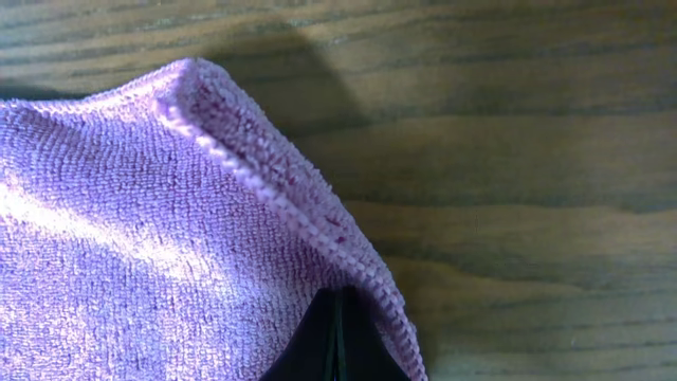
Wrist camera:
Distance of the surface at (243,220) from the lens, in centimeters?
9.8 centimeters
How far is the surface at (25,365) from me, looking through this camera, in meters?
0.108 meters
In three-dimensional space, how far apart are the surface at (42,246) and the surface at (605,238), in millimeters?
165 millimeters
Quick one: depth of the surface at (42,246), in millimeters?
105 millimeters
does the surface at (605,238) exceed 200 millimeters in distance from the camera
No
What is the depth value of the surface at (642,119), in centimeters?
9.1 centimeters
